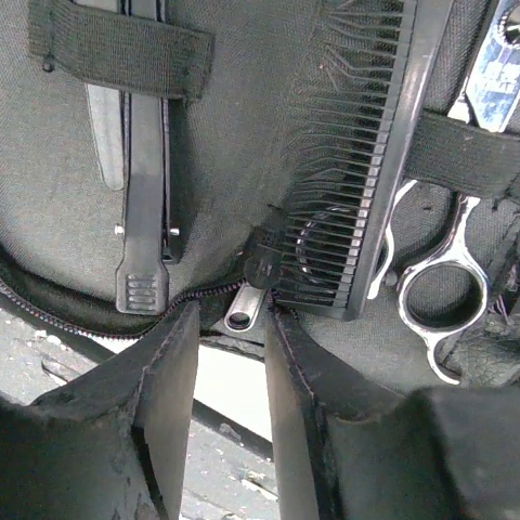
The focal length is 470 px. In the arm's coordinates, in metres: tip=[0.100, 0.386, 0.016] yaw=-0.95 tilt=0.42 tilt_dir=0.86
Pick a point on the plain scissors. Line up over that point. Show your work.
Plain scissors: at (519, 24)
Going straight down, the gripper lands at: (223, 314)
Offset right in the picture ≈ 0.064 m
Offset up in the picture ≈ 0.084 m
Picture right, in the arm's axes = (cos(yaw), sin(yaw)) = (cos(-0.95), sin(-0.95)) = (0.582, -0.813)
Picture up, in the arm's axes = (-sin(yaw), cos(yaw)) = (0.813, 0.582)
Move = offset right · picture right + offset up · picture up = 0.064 · (0.582, -0.813) + 0.084 · (0.813, 0.582) = (0.106, -0.003) m
Goal = tip + move = (0.100, 0.386) + (0.106, -0.003) = (0.206, 0.383) m
Distance to move = √(0.106² + (-0.003)²) = 0.106 m
Lined up before moving (within 0.02 m)? 0.106 ≥ 0.02, so no
